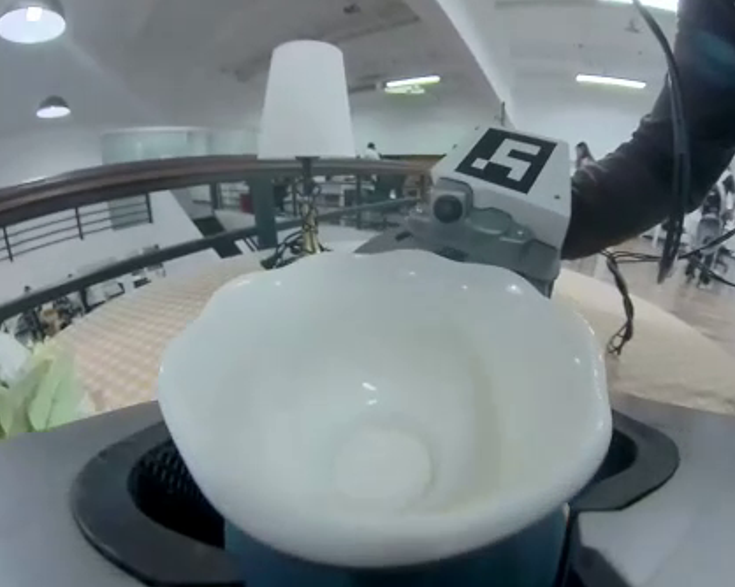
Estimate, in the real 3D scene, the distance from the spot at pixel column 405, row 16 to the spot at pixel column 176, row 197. 4.735 meters
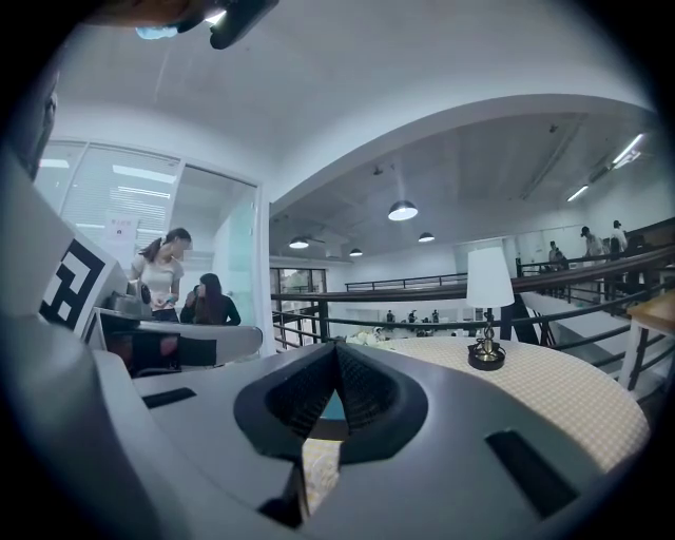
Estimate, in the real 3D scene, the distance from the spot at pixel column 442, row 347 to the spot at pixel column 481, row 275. 0.359 meters
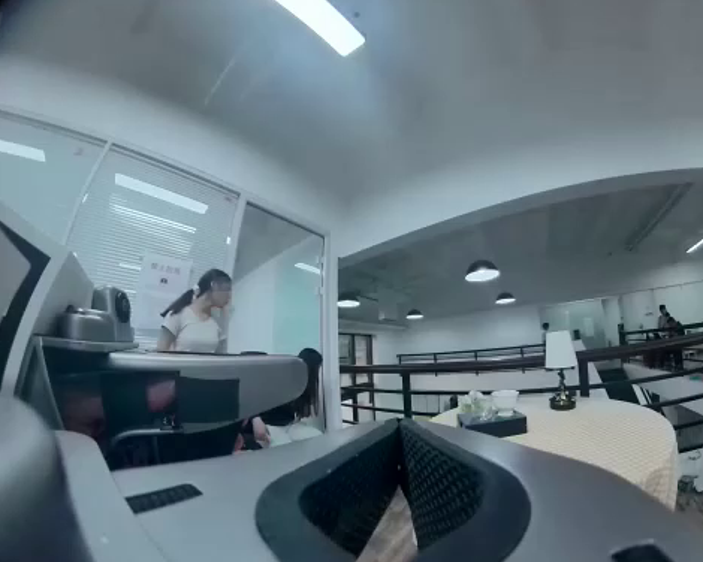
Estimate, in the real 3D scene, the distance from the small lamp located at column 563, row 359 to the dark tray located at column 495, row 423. 0.481 meters
